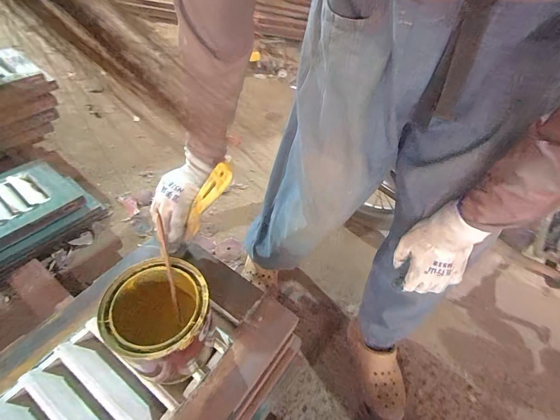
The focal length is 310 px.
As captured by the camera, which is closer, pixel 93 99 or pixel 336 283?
pixel 336 283

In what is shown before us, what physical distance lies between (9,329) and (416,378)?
3.391ft

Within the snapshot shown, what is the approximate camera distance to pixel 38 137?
1.186 metres

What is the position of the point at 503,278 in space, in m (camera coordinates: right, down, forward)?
(0.728, 0.222, 1.006)

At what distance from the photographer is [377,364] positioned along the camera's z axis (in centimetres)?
73.8

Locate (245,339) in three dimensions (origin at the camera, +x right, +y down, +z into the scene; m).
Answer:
(-0.050, 0.183, 0.438)

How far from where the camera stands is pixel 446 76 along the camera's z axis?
37.3 centimetres

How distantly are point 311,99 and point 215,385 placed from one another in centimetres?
41.9

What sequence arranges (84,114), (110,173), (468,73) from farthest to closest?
(84,114) → (110,173) → (468,73)

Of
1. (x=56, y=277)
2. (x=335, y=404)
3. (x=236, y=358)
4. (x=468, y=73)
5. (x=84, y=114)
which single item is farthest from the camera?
(x=84, y=114)

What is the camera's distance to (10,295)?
82.9cm

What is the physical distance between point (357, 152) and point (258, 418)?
44.0 centimetres

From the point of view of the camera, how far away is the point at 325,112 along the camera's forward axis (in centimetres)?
45.6

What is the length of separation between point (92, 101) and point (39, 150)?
15.06 inches

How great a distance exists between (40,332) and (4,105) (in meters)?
1.063

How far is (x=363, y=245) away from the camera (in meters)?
1.011

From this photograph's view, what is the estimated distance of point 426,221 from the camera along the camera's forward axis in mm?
458

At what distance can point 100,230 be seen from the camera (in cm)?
102.7

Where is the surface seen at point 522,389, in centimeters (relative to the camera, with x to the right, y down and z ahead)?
(63.1, 46.8, 80.4)

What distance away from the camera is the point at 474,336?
896 millimetres

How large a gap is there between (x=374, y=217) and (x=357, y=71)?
68.5 cm

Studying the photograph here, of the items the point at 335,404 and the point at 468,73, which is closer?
the point at 468,73

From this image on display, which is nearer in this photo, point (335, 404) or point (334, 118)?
point (334, 118)
